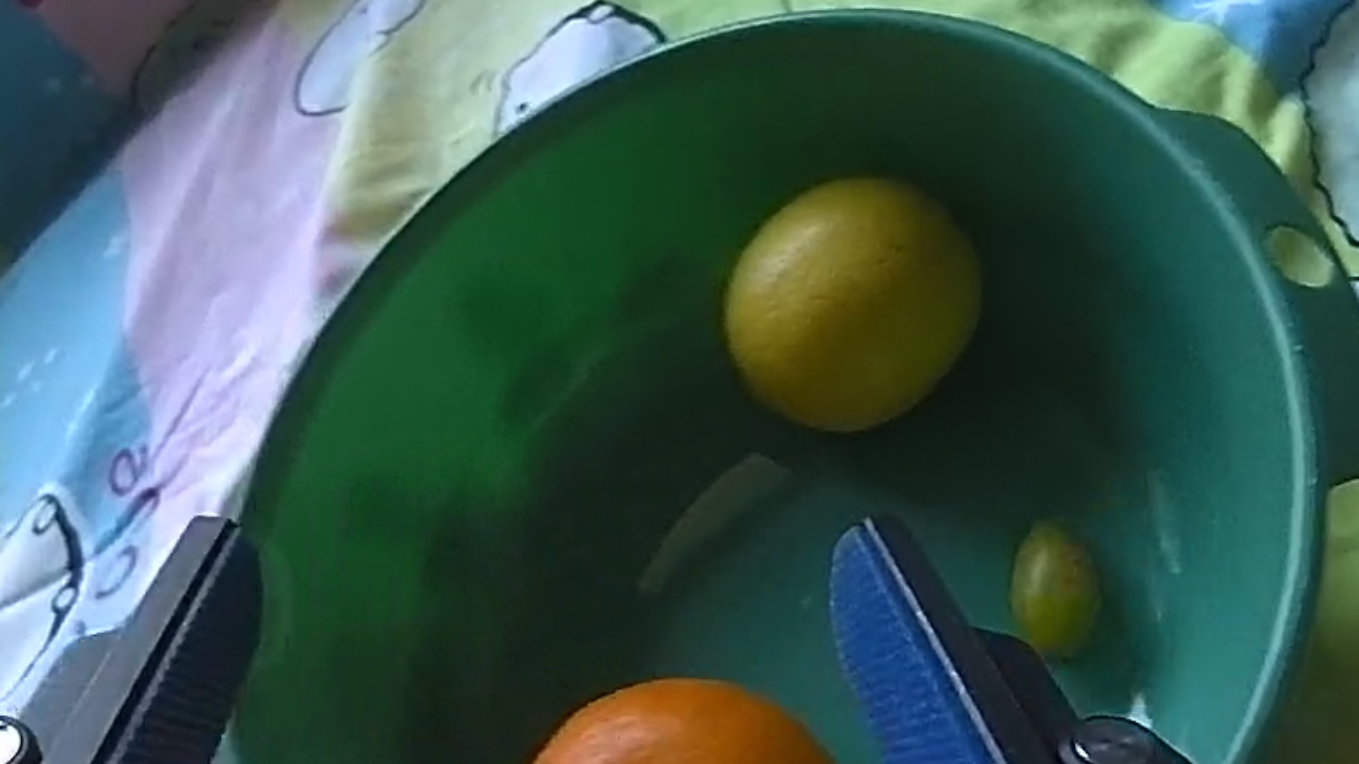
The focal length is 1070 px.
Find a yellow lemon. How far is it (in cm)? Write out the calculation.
Position in the image: (849, 298)
Edge pixels: (755, 399), (945, 209)
Apparent size = sqrt((945 - 755)^2 + (399 - 209)^2) = 269 px
Physical size: about 5.6 cm
Depth = focal length * physical size / apparent size = 1070 * 5.6 / 269 = 22.3 cm
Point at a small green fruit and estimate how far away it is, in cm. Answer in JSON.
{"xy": [1052, 588], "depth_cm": 17.6}
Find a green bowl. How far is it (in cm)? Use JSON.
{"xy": [457, 386], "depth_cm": 25.9}
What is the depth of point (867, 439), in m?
0.231
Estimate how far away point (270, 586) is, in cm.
21.5
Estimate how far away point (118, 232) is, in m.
0.484
